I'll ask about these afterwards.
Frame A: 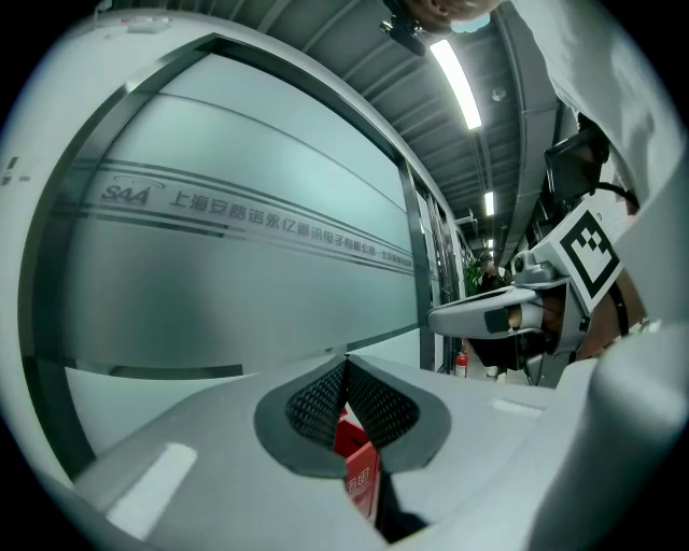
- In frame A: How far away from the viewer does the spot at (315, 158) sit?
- The depth is 75 cm.
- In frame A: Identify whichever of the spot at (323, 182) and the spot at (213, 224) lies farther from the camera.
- The spot at (323, 182) is the more distant one.
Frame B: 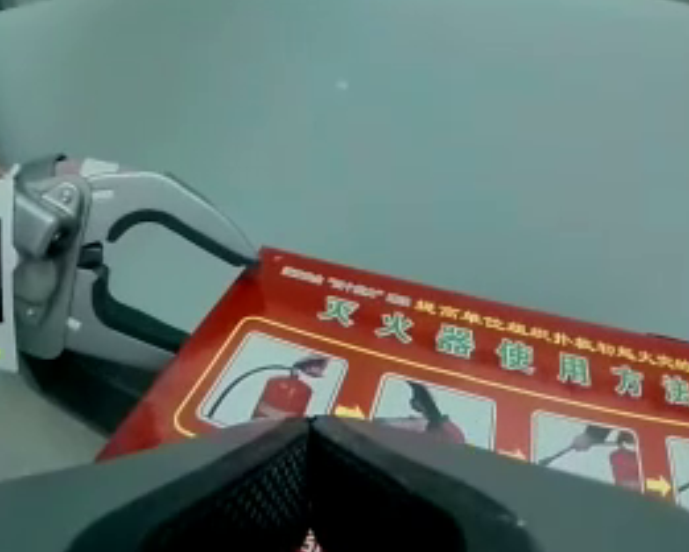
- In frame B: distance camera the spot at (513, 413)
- Depth: 20 cm.
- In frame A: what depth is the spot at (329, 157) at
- Close to 83 cm.
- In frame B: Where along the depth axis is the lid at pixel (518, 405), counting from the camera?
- Estimated at 20 cm.
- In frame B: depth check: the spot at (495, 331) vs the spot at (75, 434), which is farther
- Probably the spot at (75, 434).
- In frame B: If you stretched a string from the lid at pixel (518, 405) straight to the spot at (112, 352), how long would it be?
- About 22 cm, straight-line.
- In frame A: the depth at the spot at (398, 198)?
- The depth is 139 cm.
